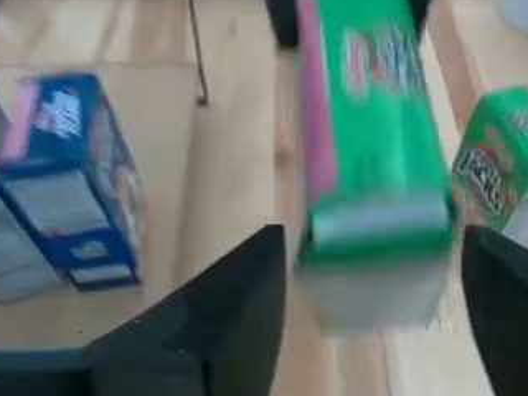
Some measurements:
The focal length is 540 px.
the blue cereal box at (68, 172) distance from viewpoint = 26.1 centimetres.
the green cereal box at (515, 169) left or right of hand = Right.
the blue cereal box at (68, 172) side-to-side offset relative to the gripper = 13.7 centimetres left.
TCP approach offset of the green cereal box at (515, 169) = 22.8 centimetres.
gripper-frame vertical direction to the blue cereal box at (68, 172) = Down.
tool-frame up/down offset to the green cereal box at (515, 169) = 7.3 centimetres down.
